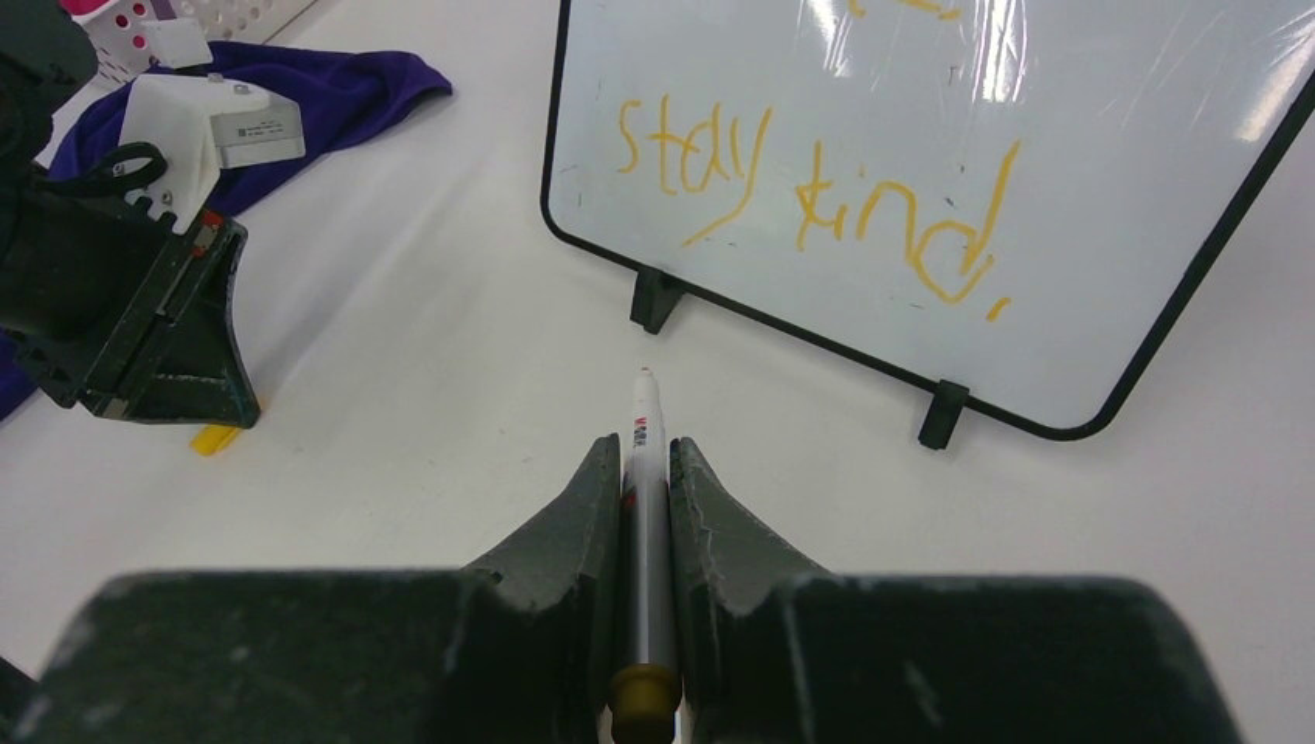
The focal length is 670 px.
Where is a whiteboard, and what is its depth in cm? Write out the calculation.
Position in the image: (946, 179)
Edges: (548, 219), (1239, 219)
Size in the image = 1239 − 548 = 691 px
Real size ≈ 30.6 cm
Depth = focal length × real size / size in the image = 670 × 30.6 / 691 = 29.7 cm
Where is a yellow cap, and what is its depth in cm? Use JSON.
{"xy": [645, 685], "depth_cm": 8.1}
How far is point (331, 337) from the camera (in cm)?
39.1
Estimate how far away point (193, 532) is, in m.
0.34
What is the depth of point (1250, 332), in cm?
33.1
